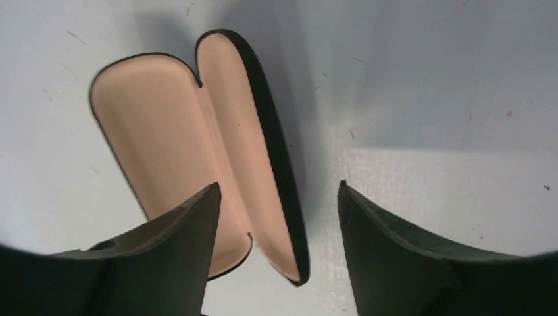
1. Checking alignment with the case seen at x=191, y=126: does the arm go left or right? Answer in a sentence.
Relative to my fingers, the case seen at x=191, y=126 is on my left.
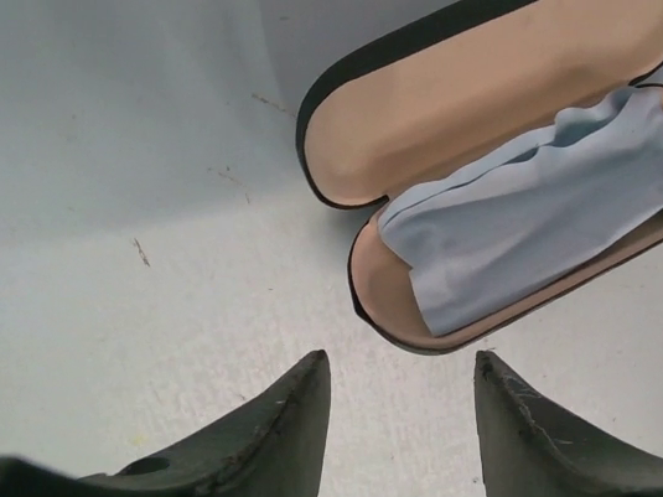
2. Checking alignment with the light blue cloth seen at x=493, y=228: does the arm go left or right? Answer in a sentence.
Relative to my fingers, the light blue cloth seen at x=493, y=228 is on my right.
